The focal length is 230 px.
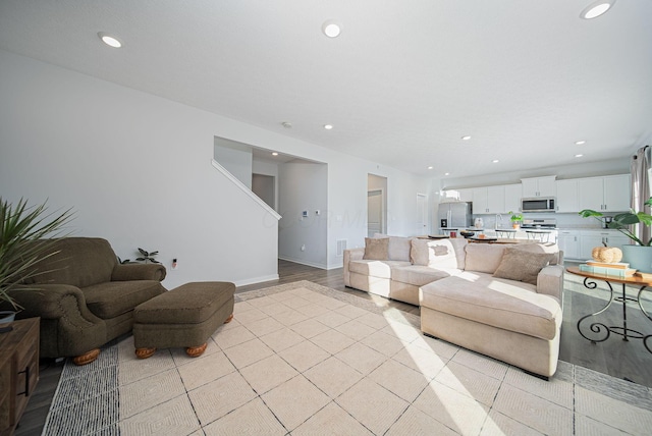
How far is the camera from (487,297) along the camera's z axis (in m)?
1.84

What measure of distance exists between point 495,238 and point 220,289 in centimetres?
498

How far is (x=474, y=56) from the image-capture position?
221 centimetres

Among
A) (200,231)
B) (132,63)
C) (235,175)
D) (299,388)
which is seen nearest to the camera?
(299,388)

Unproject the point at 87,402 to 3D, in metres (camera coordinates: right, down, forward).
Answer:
(-1.41, 1.09, 1.36)

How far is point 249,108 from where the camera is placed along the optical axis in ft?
11.0

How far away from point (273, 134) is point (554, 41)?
3698mm

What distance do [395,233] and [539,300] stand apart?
5527mm

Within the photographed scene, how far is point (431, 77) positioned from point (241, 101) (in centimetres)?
241

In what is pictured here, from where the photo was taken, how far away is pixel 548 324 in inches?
60.7

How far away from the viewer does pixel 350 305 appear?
294cm

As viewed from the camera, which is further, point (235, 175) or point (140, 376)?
point (235, 175)

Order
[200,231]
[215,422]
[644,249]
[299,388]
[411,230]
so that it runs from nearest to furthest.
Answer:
[215,422] < [299,388] < [644,249] < [200,231] < [411,230]

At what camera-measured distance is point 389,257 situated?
3666mm

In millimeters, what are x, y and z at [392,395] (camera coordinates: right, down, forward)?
(417, 1112, 1436)

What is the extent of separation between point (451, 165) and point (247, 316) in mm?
6591

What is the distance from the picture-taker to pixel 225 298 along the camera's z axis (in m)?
2.22

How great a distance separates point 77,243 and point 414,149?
5607mm

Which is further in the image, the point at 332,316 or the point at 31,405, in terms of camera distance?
the point at 332,316

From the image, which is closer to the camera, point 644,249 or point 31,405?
point 31,405

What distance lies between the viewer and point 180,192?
3.25m

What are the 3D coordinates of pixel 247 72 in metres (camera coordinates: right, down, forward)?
(-0.87, -1.60, 2.53)

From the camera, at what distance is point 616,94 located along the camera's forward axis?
279 cm
